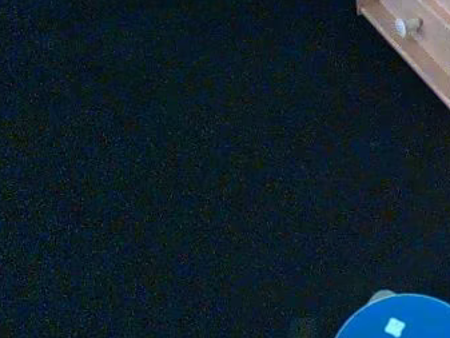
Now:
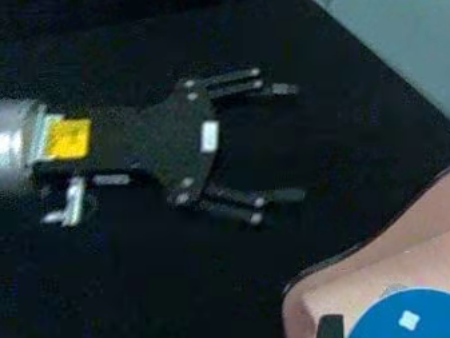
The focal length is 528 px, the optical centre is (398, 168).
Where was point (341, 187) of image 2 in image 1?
out of view
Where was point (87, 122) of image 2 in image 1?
out of view
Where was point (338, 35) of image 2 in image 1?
out of view
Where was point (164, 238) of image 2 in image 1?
out of view
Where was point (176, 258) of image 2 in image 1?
out of view
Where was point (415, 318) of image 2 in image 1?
moved
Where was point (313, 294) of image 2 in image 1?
out of view
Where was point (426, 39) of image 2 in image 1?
out of view
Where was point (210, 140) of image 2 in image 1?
out of view
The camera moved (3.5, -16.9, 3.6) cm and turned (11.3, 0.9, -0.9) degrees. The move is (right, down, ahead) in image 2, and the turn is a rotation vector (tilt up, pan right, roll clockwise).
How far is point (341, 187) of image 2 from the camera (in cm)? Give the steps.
Match in image 1: out of view, so can't triangulate
Estimated depth ≈ 48.5 cm
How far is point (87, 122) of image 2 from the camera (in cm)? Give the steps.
Match in image 1: out of view, so can't triangulate
Estimated depth ≈ 30.3 cm
